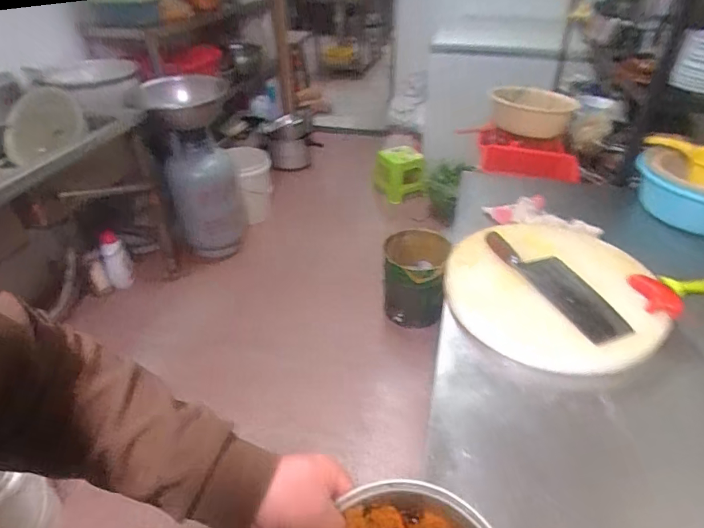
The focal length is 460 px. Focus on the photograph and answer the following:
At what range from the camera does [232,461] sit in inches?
15.83

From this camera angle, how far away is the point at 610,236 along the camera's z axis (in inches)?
50.57

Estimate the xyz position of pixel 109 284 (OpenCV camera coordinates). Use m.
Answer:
(-1.164, 0.099, 2.277)

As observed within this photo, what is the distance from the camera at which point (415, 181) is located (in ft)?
9.56

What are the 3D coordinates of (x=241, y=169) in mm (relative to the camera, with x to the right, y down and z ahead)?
(-569, -493, 2418)

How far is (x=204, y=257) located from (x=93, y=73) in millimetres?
1088

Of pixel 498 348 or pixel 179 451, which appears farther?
pixel 498 348

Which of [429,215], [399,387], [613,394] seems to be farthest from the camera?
[429,215]

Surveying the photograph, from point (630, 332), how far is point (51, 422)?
0.84m

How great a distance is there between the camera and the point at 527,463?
25.09 inches

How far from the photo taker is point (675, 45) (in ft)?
4.07

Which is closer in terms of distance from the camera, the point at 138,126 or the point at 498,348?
the point at 498,348

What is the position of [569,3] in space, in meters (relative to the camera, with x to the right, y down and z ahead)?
(1.153, -1.379, 2.368)

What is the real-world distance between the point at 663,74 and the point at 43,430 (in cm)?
164.2

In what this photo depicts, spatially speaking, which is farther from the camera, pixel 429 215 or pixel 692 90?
pixel 429 215

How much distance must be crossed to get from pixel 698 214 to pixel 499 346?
0.72 meters

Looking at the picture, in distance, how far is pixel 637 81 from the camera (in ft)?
4.53

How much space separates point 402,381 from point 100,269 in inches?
57.75

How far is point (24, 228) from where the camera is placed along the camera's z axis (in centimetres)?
157.9

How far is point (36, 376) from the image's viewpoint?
36.8 centimetres

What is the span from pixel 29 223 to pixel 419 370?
1.49 metres

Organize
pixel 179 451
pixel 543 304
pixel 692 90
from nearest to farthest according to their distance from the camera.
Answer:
1. pixel 179 451
2. pixel 543 304
3. pixel 692 90

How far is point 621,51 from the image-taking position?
1612 mm
